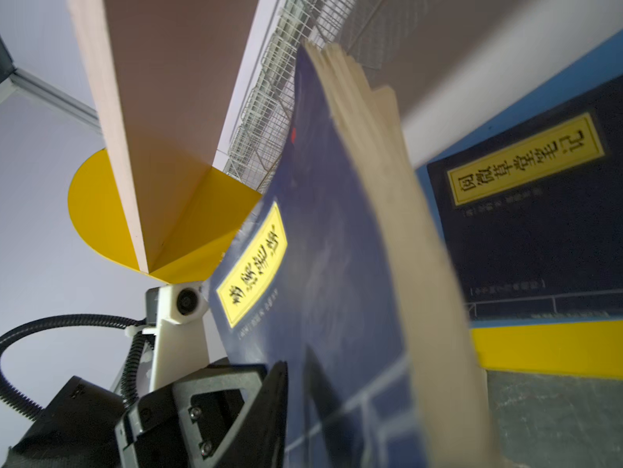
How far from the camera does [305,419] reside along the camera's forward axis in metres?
0.097

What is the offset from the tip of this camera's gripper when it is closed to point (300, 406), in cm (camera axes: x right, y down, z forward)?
(-0.6, 1.2, 0.4)

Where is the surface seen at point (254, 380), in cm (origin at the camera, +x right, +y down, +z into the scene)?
(-2.8, 6.8, 13.3)

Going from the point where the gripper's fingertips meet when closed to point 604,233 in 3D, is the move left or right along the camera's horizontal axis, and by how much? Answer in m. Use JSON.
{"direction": "right", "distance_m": 0.166}

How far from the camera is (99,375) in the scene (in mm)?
615

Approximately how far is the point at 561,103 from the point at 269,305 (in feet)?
0.813

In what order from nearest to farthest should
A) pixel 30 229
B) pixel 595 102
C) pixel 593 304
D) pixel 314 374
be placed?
pixel 314 374 < pixel 593 304 < pixel 595 102 < pixel 30 229

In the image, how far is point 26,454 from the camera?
0.563 ft

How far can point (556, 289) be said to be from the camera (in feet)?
0.517

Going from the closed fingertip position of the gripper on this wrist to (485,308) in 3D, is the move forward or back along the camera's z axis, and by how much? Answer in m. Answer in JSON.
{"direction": "forward", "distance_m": 0.093}

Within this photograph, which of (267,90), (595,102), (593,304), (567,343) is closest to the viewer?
(593,304)

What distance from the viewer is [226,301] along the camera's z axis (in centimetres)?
15.8

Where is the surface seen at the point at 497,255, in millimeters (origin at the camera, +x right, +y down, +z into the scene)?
(138, 15, 192)

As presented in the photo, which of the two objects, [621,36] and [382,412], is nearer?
[382,412]

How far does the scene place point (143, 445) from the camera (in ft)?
0.495

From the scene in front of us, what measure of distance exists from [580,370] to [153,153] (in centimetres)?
39.5

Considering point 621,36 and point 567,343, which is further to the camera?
point 567,343

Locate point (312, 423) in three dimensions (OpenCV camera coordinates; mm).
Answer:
(0, 61, 93)

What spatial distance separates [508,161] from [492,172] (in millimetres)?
12

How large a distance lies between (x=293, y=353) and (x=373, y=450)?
0.155 ft

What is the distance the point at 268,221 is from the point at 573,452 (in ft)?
1.058

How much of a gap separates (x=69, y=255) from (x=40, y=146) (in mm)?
296

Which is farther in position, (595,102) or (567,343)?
(567,343)

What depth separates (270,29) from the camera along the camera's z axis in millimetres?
393

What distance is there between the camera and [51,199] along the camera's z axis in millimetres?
681

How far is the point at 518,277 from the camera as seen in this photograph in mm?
177

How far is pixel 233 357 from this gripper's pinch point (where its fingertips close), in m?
0.075
